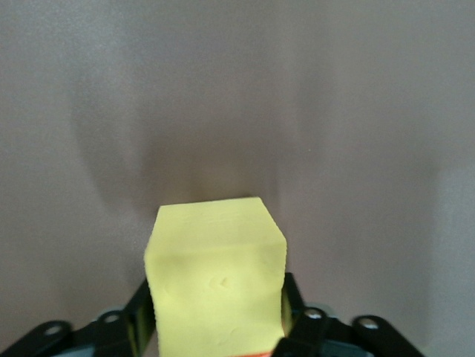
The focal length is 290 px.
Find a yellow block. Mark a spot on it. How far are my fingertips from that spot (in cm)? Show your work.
Where the fingertips would meet: at (220, 284), depth ≈ 16.4 cm
Yellow block: at (215, 254), depth ≈ 12.2 cm
Ahead = object depth - fingertip depth = 12.2 - 16.4 = -4.2 cm
Right of the fingertips ≈ 0.1 cm
Down from the fingertips ≈ -2.8 cm
Straight-line distance = √(ahead² + right² + down²) = √((-4.2)² + 0.1² + (-2.8)²) = 5.0 cm
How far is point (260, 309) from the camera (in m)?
0.131
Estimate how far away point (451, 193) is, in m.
0.217
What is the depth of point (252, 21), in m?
0.156
